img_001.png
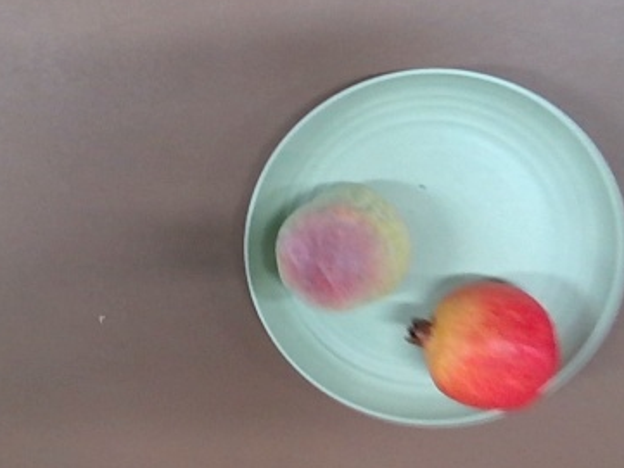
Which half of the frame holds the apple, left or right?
right
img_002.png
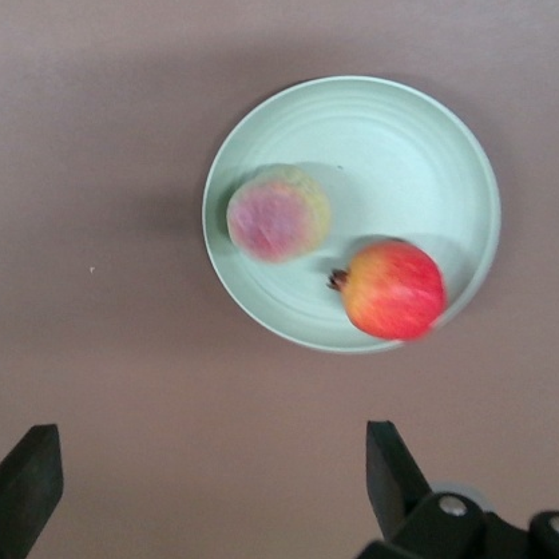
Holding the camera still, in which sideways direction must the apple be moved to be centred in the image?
left
